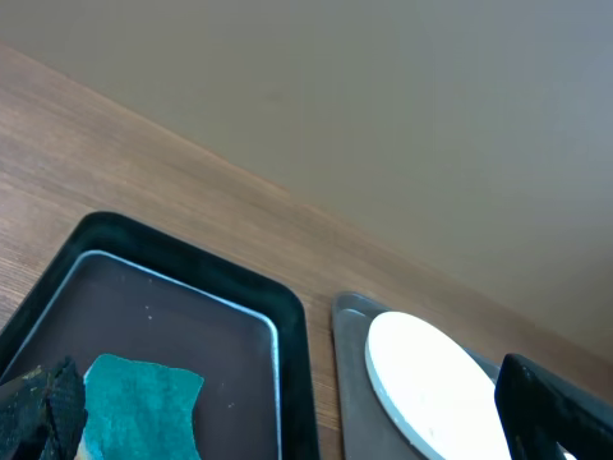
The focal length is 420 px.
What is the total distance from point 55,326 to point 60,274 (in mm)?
39

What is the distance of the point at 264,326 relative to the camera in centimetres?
35.8

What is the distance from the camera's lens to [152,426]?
8.30 inches

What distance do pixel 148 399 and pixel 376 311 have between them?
0.310m

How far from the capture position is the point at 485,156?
62.7cm

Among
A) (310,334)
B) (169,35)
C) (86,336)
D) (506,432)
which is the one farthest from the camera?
(169,35)

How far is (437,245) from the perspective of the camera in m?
0.709

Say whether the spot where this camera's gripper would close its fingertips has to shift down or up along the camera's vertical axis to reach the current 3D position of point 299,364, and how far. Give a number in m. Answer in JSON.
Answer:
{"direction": "down", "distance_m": 0.067}

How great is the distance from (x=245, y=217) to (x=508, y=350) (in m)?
0.445

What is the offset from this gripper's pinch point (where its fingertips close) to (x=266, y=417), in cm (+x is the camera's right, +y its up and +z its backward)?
(-2.4, -9.7, -19.2)

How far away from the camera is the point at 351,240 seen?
0.628m

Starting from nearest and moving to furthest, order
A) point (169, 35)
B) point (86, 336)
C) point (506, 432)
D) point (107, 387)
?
1. point (506, 432)
2. point (107, 387)
3. point (86, 336)
4. point (169, 35)

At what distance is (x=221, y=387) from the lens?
11.24 inches

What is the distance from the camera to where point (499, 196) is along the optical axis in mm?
664

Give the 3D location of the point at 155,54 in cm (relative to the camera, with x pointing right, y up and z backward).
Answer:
(-19.7, 22.8, -53.0)

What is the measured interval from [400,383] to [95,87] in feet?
1.736

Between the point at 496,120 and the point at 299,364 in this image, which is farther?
the point at 496,120

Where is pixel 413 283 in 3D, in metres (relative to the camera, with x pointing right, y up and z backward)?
(0.160, -0.080, -0.631)

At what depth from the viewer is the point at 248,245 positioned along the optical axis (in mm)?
459

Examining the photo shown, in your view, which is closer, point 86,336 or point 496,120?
point 86,336

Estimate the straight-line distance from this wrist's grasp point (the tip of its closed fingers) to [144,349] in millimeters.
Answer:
213

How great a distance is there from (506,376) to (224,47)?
53.5cm

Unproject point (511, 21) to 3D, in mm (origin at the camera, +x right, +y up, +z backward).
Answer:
(259, 265, -531)

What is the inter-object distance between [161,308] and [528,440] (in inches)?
10.78

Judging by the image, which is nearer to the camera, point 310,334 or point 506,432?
point 506,432

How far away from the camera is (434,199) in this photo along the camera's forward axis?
661mm

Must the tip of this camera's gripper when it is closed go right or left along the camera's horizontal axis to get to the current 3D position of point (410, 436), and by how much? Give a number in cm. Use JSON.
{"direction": "right", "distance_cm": 9.2}
